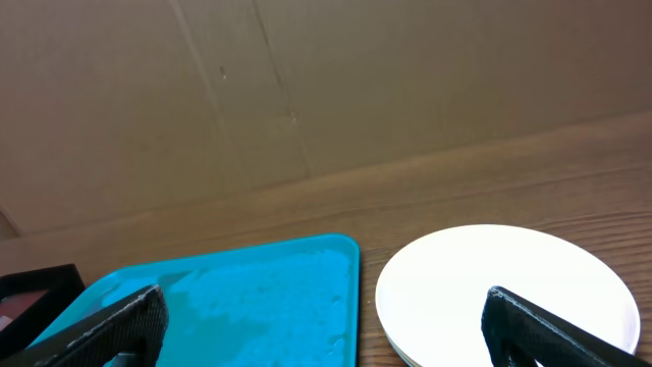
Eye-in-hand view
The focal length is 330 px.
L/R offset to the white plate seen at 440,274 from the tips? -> Right 11cm
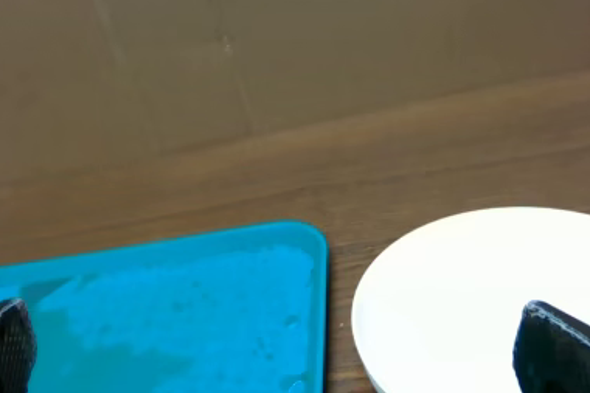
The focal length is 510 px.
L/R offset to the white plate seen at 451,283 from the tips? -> Right 11cm
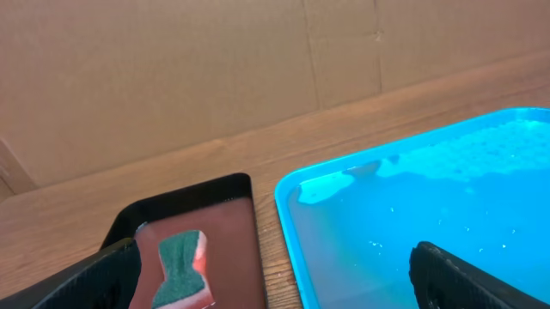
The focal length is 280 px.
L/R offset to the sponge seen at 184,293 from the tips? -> Left 8cm
